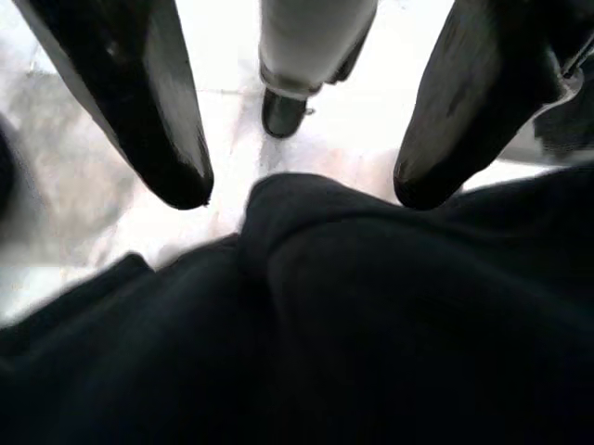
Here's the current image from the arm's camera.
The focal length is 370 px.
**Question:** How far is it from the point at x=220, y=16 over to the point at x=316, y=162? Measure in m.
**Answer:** 0.296

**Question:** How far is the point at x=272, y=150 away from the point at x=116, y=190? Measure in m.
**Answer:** 0.258

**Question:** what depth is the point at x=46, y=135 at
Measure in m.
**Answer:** 0.594

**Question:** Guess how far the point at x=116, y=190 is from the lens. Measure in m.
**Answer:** 0.597

